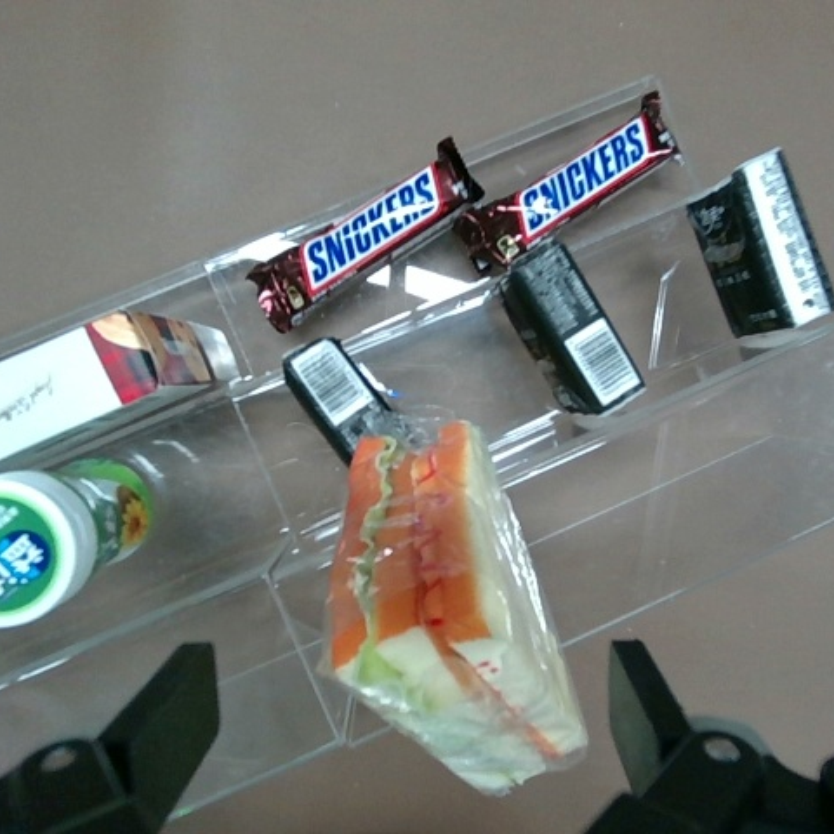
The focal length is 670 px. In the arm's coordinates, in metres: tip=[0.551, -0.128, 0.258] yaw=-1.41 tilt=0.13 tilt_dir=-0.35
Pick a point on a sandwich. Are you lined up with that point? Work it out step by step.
Sandwich: pixel (440, 638)
Going straight down, the gripper lands at: (419, 634)
Error right in the picture ≈ 0.005 m
Error up in the picture ≈ -0.001 m
Picture right, in the arm's axes = (cos(yaw), sin(yaw)) = (cos(-1.41), sin(-1.41)) = (0.160, -0.987)
Picture up, in the arm's axes = (-sin(yaw), cos(yaw)) = (0.987, 0.160)
Move = error right × picture right + error up × picture up = 0.005 × (0.160, -0.987) + (-0.001) × (0.987, 0.160) = (0.000, -0.005) m
Goal = tip + move = (0.551, -0.128) + (0.000, -0.005) = (0.551, -0.133) m
Distance to move = √(0.000² + (-0.005)²) = 0.005 m
Lined up (within 0.02 m)? 0.005 < 0.02, so yes
